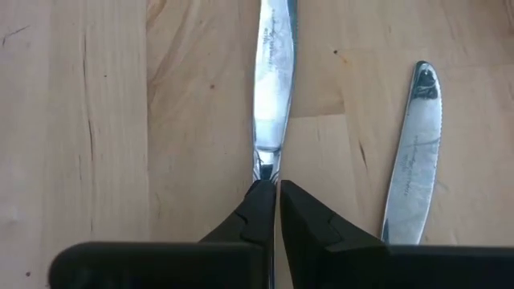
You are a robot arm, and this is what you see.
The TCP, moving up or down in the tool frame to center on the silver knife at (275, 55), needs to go 5.2 cm up.
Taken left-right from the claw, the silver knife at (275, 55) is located 0.1 cm to the left.
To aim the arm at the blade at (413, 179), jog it 6.1 cm to the right and 0.1 cm up.
